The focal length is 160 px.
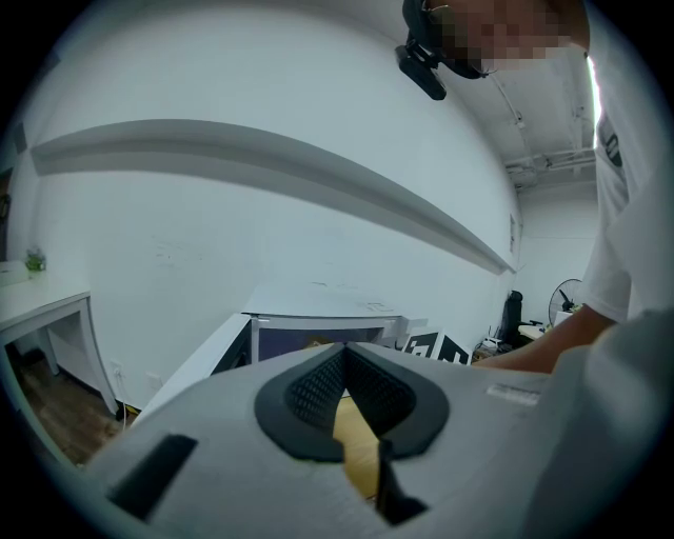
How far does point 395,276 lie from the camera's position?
869 mm

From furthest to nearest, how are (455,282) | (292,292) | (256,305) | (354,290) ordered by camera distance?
(455,282) > (354,290) > (292,292) > (256,305)

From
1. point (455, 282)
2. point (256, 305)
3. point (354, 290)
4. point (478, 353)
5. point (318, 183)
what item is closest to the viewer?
point (256, 305)

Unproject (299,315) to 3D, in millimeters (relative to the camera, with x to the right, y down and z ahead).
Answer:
(-74, 89, 284)

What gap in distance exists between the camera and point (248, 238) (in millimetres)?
572

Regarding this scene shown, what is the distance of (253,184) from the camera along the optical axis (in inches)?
21.98

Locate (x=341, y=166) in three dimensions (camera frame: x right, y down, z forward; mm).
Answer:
(10, -424, 602)

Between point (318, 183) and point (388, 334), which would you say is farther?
point (318, 183)

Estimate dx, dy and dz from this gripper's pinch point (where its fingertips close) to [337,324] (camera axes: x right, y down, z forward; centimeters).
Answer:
(-1.2, 6.5, 20.7)

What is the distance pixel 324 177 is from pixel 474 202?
1.162m

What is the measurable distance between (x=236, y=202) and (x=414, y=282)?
3.359 feet

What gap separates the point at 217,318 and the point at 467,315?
1.972 metres

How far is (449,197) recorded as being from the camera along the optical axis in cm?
81.1

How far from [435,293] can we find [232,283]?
4.016ft

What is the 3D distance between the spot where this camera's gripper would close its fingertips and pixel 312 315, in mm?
198

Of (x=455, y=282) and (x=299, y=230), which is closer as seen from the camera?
(x=299, y=230)

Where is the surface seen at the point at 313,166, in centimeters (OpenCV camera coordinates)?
(-11.5, -44.7, 63.0)

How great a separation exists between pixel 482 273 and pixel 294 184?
1966 mm

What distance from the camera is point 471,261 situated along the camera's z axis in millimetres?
1247

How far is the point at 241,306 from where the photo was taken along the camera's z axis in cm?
57.9

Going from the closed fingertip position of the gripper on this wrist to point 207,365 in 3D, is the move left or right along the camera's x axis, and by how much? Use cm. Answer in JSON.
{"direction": "left", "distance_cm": 12.9}

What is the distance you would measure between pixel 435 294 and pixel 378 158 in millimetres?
958

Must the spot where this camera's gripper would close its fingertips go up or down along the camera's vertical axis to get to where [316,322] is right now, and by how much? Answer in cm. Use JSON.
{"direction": "down", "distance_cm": 5.4}

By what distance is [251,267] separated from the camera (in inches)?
23.07

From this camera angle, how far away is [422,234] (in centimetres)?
93.3

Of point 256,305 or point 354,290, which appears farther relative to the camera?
point 354,290

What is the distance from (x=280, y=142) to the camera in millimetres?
482
